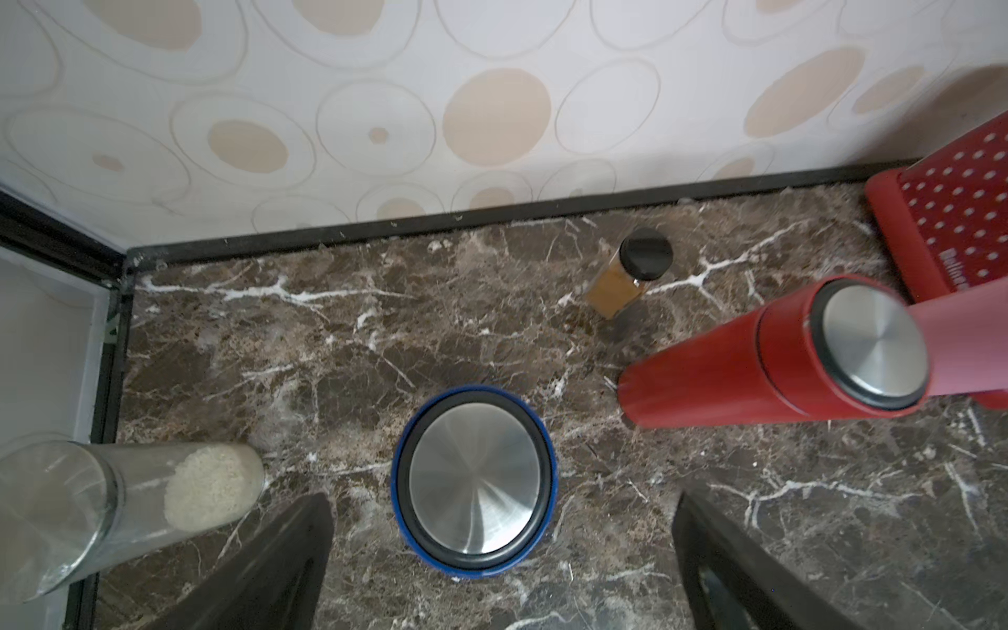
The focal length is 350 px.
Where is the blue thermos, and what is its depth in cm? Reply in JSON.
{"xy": [474, 480], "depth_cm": 13.1}
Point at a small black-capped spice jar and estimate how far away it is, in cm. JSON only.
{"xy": [627, 273], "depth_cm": 30.7}
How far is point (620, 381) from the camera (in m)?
0.36
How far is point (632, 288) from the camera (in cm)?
31.7
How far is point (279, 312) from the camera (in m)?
0.36
